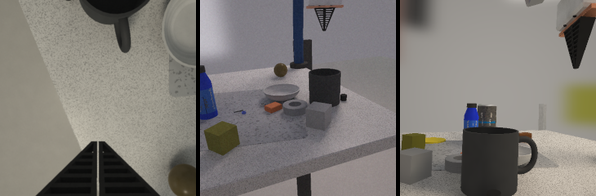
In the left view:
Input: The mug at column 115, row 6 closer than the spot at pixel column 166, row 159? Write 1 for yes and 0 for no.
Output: 1
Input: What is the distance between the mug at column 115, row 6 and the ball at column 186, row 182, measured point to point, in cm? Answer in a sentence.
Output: distance from the mug at column 115, row 6 to the ball at column 186, row 182 is roughly 27.9 cm
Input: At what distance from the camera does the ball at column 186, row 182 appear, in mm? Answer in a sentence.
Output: The ball at column 186, row 182 is at a depth of 280 mm.
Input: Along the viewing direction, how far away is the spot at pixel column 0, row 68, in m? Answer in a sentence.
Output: Relative to the camera, the spot at pixel column 0, row 68 sits at a depth of 1.195 m.
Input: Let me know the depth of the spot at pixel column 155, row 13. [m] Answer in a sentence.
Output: Along the camera's viewing axis, the spot at pixel column 155, row 13 is 0.254 m out.
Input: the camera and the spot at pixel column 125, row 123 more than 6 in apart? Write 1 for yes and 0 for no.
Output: 1
